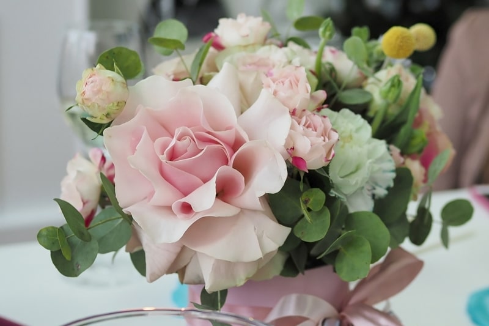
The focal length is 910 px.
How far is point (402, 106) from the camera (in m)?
0.629
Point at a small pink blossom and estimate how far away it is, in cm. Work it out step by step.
Location: (85, 182)
Edge pixels: (85, 224), (95, 148)
Apparent size = √((95 − 85)² + (224 − 148)²) = 77 px
Real size ≈ 4.9 cm
Depth = focal length × real size / apparent size = 910 × 4.9 / 77 = 57.9 cm
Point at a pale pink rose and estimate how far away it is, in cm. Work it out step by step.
Location: (199, 177)
Edge pixels: (179, 81), (227, 287)
Apparent size = √((227 − 179)² + (287 − 81)²) = 212 px
Real size ≈ 12.2 cm
Depth = focal length × real size / apparent size = 910 × 12.2 / 212 = 52.4 cm
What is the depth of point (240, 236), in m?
0.523
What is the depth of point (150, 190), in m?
0.529
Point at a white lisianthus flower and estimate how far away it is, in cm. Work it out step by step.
Location: (358, 161)
Edge pixels: (346, 109), (370, 210)
Apparent size = √((370 − 346)² + (210 − 109)²) = 104 px
Real size ≈ 6.5 cm
Depth = focal length × real size / apparent size = 910 × 6.5 / 104 = 56.9 cm
